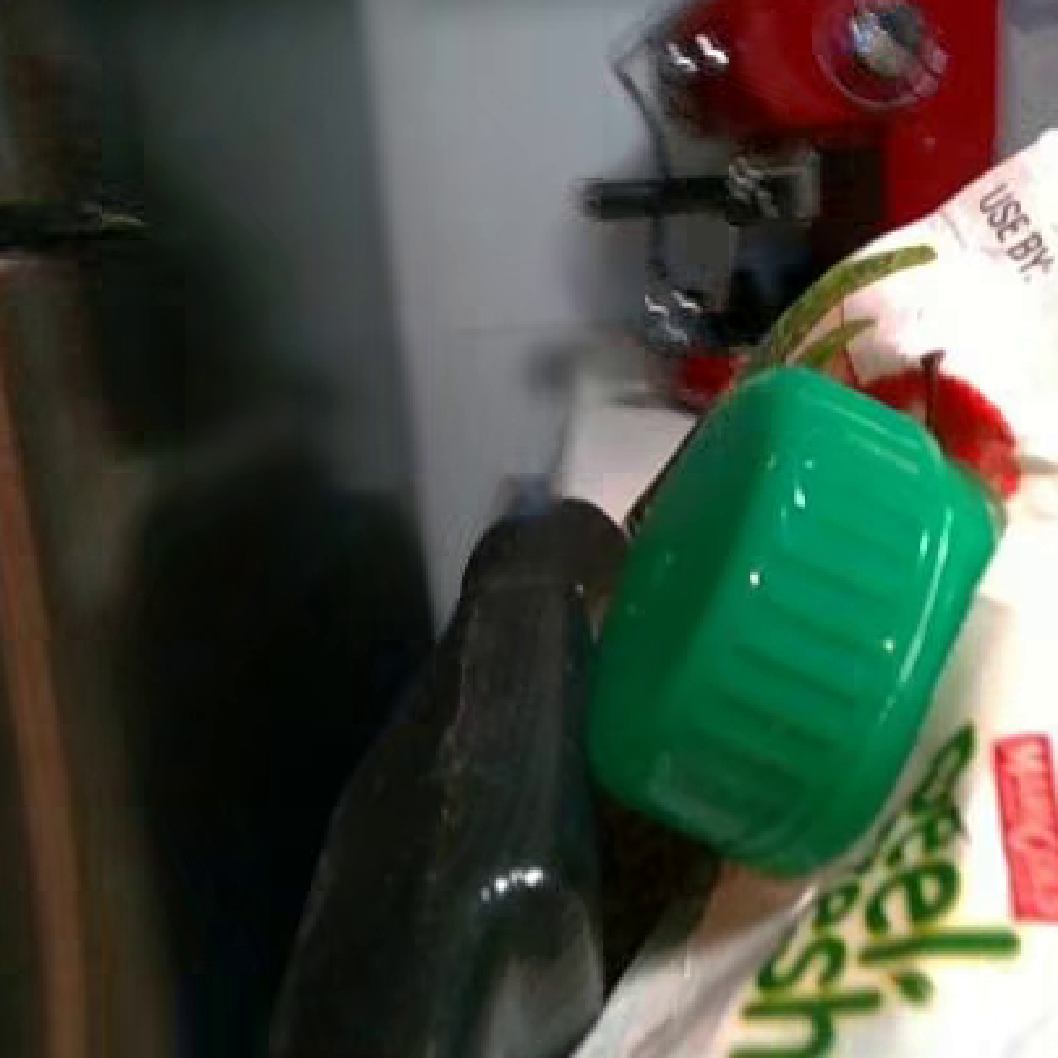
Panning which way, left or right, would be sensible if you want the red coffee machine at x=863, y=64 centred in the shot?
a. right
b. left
a
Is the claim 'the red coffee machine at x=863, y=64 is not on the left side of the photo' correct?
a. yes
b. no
a
